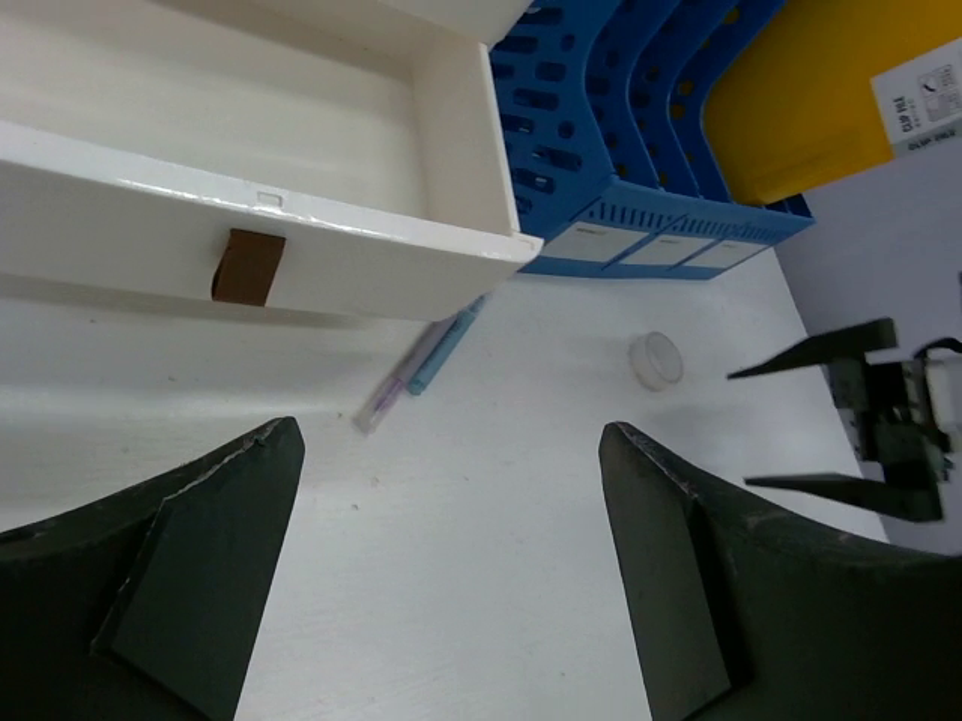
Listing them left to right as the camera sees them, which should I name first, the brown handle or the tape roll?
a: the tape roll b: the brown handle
b

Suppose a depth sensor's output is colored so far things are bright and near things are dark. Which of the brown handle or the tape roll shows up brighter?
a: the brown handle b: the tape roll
b

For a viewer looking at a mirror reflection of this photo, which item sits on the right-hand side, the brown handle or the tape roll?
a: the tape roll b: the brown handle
b

